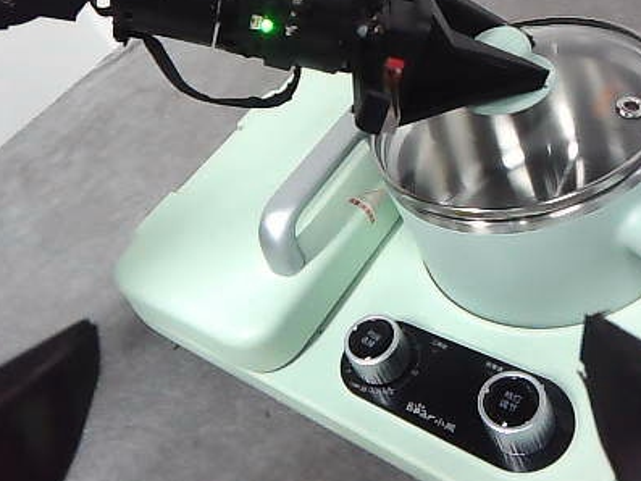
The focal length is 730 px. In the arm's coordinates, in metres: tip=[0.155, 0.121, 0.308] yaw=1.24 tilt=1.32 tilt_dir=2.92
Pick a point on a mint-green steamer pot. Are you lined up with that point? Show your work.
Mint-green steamer pot: at (543, 205)
Spot straight below the gripper: below the picture
Error right in the picture ~ 0.042 m
Error up in the picture ~ 0.173 m
Picture right, in the arm's axes = (cos(yaw), sin(yaw)) = (cos(1.24), sin(1.24)) = (0.325, 0.946)
Picture up, in the arm's axes = (-sin(yaw), cos(yaw)) = (-0.946, 0.325)
Move = error right * picture right + error up * picture up = 0.042 * (0.325, 0.946) + 0.173 * (-0.946, 0.325) = (-0.150, 0.096) m
Goal = tip + move = (0.155, 0.121) + (-0.150, 0.096) = (0.005, 0.217) m
Length of the move = sqrt((-0.150)**2 + 0.096**2) = 0.178 m
Lined up (within 0.02 m)? 0.178 >= 0.02, so no
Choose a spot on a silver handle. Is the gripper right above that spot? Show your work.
Silver handle: at (278, 230)
Spot straight below the gripper: below the picture
Error right in the picture ~ -0.104 m
Error up in the picture ~ 0.238 m
Picture right, in the arm's axes = (cos(yaw), sin(yaw)) = (cos(1.24), sin(1.24)) = (0.325, 0.946)
Picture up, in the arm's axes = (-sin(yaw), cos(yaw)) = (-0.946, 0.325)
Move = error right * picture right + error up * picture up = -0.104 * (0.325, 0.946) + 0.238 * (-0.946, 0.325) = (-0.259, -0.021) m
Goal = tip + move = (0.155, 0.121) + (-0.259, -0.021) = (-0.104, 0.100) m
Length of the move = sqrt((-0.259)**2 + (-0.021)**2) = 0.260 m
Lined up (within 0.02 m)? 0.260 >= 0.02, so no
